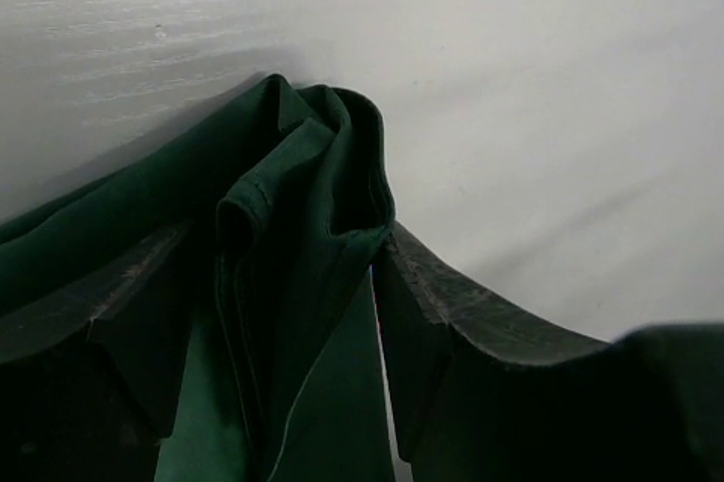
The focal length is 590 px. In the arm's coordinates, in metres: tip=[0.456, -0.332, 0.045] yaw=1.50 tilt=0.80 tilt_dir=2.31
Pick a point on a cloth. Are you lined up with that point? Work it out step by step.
Cloth: pixel (312, 188)
Going straight down, the gripper lands at: (284, 228)
Offset right in the image ≈ 0.003 m
Offset up in the image ≈ 0.012 m
Image right, in the arm's axes = (cos(yaw), sin(yaw)) = (cos(1.50), sin(1.50)) = (0.071, 0.997)
Image up, in the arm's axes = (-sin(yaw), cos(yaw)) = (-0.997, 0.071)
Move = offset right × image right + offset up × image up = 0.003 × (0.071, 0.997) + 0.012 × (-0.997, 0.071) = (-0.012, 0.004) m
New position = tip + move = (0.456, -0.332) + (-0.012, 0.004) = (0.444, -0.328) m
Length of the move = √((-0.012)² + 0.004²) = 0.013 m
Lined up (within 0.02 m)? 0.013 < 0.02, so yes
